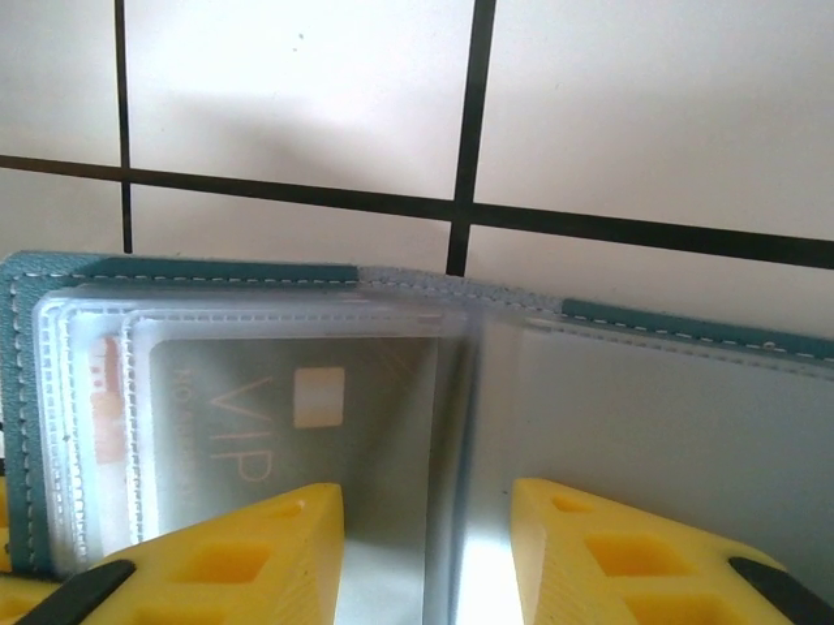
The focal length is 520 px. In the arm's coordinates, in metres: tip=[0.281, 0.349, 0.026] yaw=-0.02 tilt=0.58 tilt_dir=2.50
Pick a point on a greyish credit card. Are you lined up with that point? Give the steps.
Greyish credit card: pixel (287, 404)
Going straight down, the gripper lands at: (440, 495)
Gap right in the picture ≈ -0.020 m
Gap up in the picture ≈ 0.021 m
Picture right, in the arm's axes = (cos(yaw), sin(yaw)) = (cos(-0.02), sin(-0.02)) = (1.000, -0.020)
Picture up, in the arm's axes = (-sin(yaw), cos(yaw)) = (0.020, 1.000)
Move = gap right × picture right + gap up × picture up = -0.020 × (1.000, -0.020) + 0.021 × (0.020, 1.000) = (-0.020, 0.021) m
Goal = tip + move = (0.281, 0.349) + (-0.020, 0.021) = (0.261, 0.370) m
Length of the move = √((-0.020)² + 0.021²) = 0.029 m
Lined up (within 0.02 m)? 0.029 ≥ 0.02, so no
